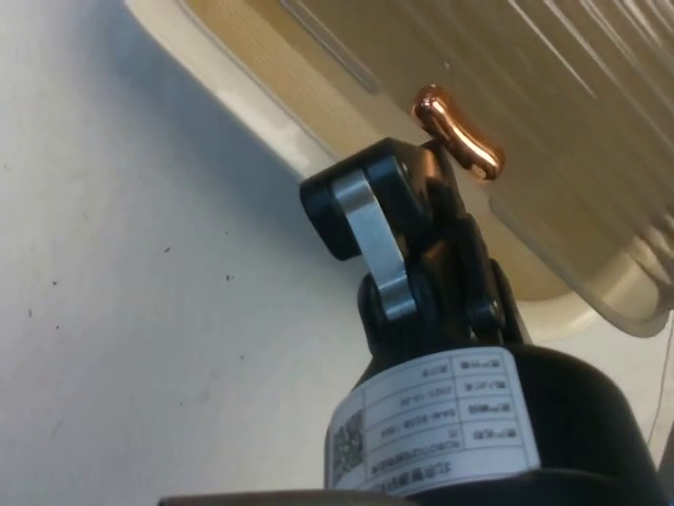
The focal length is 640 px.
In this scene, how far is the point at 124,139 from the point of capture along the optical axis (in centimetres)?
41.3

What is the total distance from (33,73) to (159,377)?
0.693 ft

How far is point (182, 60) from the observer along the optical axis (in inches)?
11.26

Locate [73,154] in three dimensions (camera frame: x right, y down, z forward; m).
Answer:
(-0.168, -0.069, 0.407)

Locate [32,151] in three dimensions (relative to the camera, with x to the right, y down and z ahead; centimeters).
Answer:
(-19.0, -7.0, 40.1)

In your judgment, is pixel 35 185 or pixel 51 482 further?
pixel 51 482

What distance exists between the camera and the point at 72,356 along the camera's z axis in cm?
42.8

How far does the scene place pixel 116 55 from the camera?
404 mm

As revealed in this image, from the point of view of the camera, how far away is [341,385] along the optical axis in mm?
483

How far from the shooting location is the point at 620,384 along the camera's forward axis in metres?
0.548

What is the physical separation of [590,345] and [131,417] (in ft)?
1.194

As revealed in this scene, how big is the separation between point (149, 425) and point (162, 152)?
0.619 ft

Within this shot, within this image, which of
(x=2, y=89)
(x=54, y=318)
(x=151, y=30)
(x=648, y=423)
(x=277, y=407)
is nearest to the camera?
(x=151, y=30)

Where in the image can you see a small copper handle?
(458, 131)

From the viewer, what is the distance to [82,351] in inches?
16.91

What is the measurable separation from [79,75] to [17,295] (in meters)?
0.145

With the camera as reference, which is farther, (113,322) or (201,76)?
(113,322)

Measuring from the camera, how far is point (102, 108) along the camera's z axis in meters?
0.407
